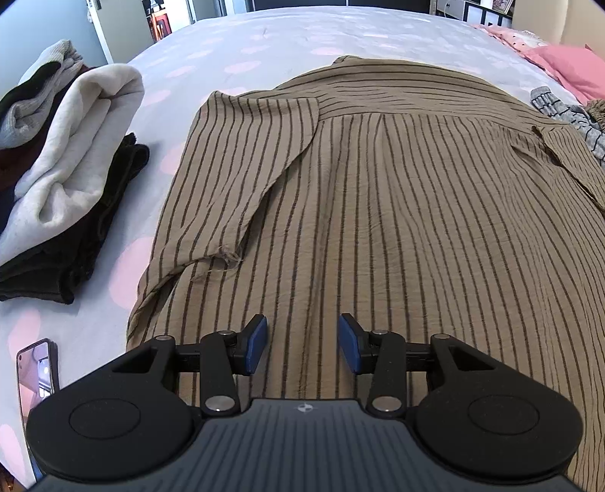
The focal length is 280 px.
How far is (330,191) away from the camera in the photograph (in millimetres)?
231

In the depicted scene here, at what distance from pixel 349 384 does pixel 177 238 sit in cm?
16.3

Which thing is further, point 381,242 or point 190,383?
point 381,242

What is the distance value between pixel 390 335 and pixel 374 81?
35.2cm

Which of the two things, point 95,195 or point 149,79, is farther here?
point 149,79

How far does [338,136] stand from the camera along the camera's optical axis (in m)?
0.27

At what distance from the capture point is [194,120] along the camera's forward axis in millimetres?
311

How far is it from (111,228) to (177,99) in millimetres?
289

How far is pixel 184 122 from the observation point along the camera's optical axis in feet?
1.16

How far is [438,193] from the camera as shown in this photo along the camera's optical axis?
0.747 ft

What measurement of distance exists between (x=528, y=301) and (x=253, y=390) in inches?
8.21

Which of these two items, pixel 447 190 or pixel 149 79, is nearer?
pixel 447 190

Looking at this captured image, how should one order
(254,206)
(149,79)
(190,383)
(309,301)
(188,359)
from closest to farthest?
1. (188,359)
2. (190,383)
3. (309,301)
4. (254,206)
5. (149,79)

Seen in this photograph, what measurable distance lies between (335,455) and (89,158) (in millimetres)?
266

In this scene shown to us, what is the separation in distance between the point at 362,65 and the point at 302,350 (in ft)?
1.21

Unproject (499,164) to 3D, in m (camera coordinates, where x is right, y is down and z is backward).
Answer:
(0.215, -0.090, -0.246)

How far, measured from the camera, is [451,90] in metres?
0.32

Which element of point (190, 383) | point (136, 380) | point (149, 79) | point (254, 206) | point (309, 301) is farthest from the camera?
point (149, 79)

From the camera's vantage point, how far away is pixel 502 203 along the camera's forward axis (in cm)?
21.7

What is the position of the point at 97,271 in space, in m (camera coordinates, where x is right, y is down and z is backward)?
(-0.195, 0.023, -0.218)

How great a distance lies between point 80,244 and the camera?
0.633 feet

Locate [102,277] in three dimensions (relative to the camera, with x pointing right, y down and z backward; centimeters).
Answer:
(-18.5, 2.8, -21.5)

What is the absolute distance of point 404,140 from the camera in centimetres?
26.4
